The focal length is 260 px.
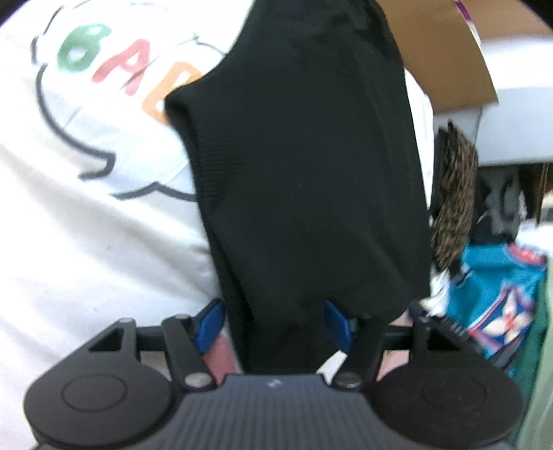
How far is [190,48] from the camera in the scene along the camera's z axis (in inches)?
4.62

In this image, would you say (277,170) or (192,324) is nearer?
(192,324)

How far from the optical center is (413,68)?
362mm

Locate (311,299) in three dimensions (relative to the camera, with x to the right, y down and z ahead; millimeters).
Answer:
(28, 37, 177)

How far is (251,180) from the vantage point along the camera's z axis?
0.145 metres

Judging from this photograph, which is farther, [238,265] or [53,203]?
[238,265]

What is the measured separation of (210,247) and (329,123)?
0.136 m

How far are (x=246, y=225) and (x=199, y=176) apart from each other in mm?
39

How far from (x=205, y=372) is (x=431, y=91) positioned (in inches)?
23.16

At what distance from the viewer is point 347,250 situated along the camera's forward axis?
19.8 cm

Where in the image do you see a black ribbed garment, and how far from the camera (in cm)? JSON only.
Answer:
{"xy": [304, 166], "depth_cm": 16.9}

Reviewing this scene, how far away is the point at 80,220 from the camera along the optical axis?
9.2 centimetres

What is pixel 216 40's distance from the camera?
12.7 centimetres

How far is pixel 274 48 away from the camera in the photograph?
152 millimetres

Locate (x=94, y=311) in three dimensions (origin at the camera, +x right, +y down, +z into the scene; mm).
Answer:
(-85, 31, 99)

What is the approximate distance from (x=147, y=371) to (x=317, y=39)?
26.4 centimetres

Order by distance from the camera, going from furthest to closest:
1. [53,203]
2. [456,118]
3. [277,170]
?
[456,118] → [277,170] → [53,203]

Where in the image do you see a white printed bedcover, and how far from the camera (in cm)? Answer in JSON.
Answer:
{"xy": [86, 225], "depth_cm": 9.5}

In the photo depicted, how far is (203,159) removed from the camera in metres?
0.125
